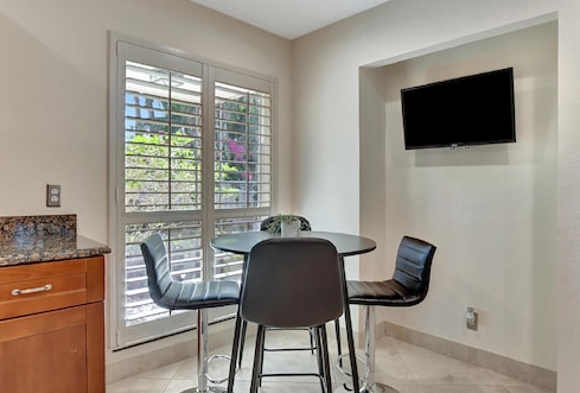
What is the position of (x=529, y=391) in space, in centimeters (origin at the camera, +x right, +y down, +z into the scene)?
(149, 121, 232)

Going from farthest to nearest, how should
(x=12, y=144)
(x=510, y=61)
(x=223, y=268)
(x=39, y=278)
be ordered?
(x=223, y=268), (x=510, y=61), (x=12, y=144), (x=39, y=278)

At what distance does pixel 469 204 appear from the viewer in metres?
2.73

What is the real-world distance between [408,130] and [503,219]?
0.93 metres

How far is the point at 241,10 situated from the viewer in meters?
2.91

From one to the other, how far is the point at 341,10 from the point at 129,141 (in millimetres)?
1858

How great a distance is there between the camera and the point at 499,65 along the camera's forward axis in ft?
8.35

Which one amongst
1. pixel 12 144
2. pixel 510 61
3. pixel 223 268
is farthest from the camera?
pixel 223 268

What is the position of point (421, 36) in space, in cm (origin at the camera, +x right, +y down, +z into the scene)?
(91, -111, 260)

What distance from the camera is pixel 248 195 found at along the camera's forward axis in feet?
10.4

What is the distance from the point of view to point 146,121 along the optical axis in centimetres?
250

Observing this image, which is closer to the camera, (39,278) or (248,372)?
(39,278)

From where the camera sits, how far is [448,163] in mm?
2837

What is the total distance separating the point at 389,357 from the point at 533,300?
105 cm

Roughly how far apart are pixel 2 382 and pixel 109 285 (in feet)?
2.95

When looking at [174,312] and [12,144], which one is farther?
[174,312]

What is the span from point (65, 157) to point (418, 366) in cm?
269

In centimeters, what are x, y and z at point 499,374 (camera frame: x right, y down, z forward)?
(142, 121, 253)

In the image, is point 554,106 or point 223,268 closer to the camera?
point 554,106

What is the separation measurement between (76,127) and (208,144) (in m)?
0.88

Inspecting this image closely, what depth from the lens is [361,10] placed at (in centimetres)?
291

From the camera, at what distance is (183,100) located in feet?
8.89

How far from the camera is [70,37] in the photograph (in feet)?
7.36
